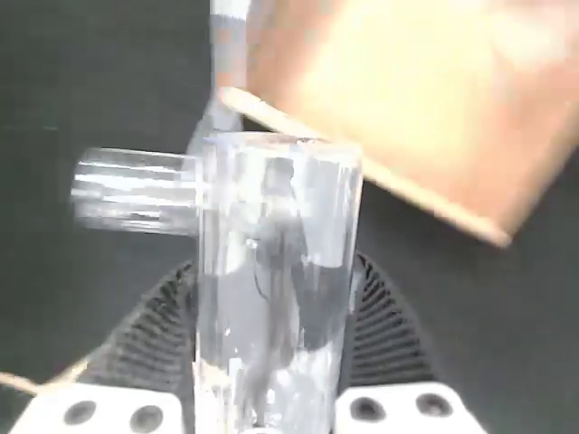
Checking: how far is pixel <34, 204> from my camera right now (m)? 0.225 m
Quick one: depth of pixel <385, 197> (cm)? 24.7 cm
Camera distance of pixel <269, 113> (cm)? 19.3 cm
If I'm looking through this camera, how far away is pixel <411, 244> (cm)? 25.4 cm
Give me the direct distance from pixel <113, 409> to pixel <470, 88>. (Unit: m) 0.237 m
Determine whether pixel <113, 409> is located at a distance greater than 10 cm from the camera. no
